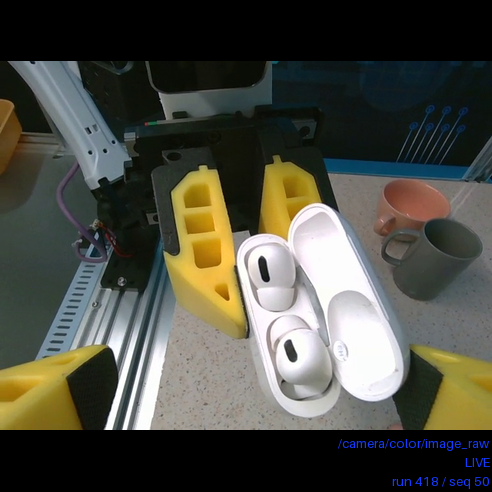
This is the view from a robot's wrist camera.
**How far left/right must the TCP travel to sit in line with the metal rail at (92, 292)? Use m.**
left by 0.245

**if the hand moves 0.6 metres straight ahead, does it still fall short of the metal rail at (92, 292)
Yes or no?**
no

